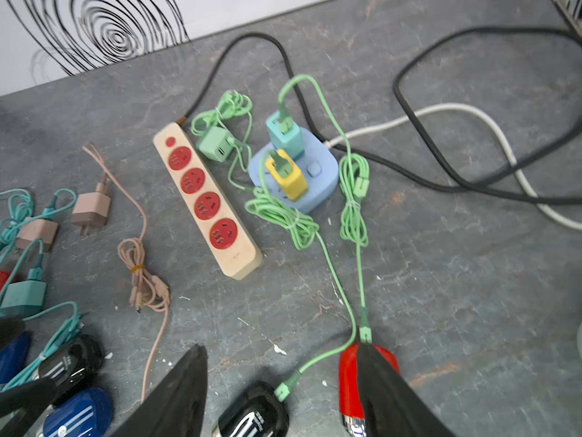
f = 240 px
What's the fingertip-to-target distance if the target is the teal charger located at 282,136?
approximately 222 mm
Please say if the red electric shaver located at 349,382 is on the left or right of the tool.
right
Q: lateral offset of the yellow charger located at 288,176 from the end effector's fingertips.
right: 5 mm
What forward distance along the tool axis separates the fingertips from the yellow charger located at 288,176?
approximately 181 mm
Tell me how much farther the gripper must advance to line up with the red electric shaver located at 349,382.
approximately 75 mm
